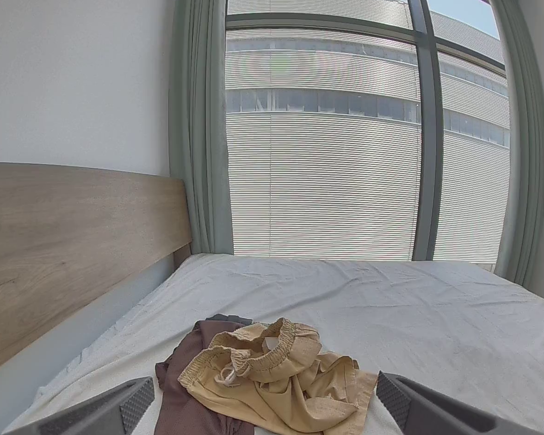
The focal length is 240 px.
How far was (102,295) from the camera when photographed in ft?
1.977

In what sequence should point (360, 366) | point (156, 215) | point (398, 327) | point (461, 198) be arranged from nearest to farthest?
point (360, 366) < point (398, 327) < point (156, 215) < point (461, 198)

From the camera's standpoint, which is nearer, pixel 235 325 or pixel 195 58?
pixel 235 325

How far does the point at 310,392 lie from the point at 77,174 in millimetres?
809

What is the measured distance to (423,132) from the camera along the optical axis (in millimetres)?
1543

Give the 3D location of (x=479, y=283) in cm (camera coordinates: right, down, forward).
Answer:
(113.5, 30.7, 103.2)

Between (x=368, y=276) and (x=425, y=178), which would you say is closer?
(x=368, y=276)

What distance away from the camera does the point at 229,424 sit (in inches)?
11.21

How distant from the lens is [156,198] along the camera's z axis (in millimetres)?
1062

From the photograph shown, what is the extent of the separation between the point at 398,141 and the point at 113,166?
1.696 m

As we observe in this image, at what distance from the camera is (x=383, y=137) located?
1573 millimetres

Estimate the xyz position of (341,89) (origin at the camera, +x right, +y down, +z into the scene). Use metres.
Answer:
(0.473, -0.881, 1.551)

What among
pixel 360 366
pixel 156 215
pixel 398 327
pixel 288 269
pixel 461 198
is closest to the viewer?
pixel 360 366

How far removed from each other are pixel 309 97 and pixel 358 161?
53.4cm

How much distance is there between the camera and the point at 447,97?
1460 mm

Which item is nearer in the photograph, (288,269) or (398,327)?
(398,327)

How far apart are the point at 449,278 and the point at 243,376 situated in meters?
1.268

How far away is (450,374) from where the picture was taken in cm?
42.3

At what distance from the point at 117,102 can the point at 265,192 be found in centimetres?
99.5

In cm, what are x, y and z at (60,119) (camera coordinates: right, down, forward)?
(-60.1, -31.5, 53.7)

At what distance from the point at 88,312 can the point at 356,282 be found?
1059mm

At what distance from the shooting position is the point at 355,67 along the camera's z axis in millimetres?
1542

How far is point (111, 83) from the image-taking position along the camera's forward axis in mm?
784
